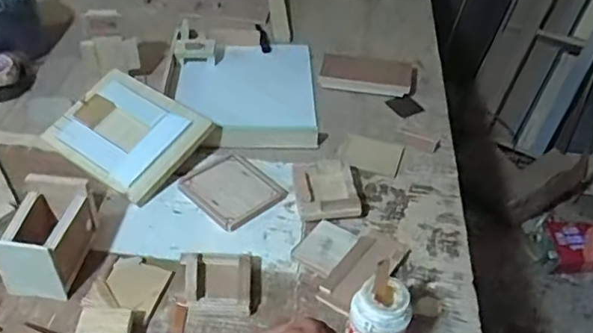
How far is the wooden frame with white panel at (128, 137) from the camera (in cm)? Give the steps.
Opposite edges: (163, 94), (90, 176)
Actual size ≈ 21.2 cm
Apparent size = √((163 - 90)² + (176 - 94)²) = 110 px
Focal length ≈ 540 px
Depth = focal length × actual size / apparent size = 540 × 21.2 / 110 = 104.1 cm
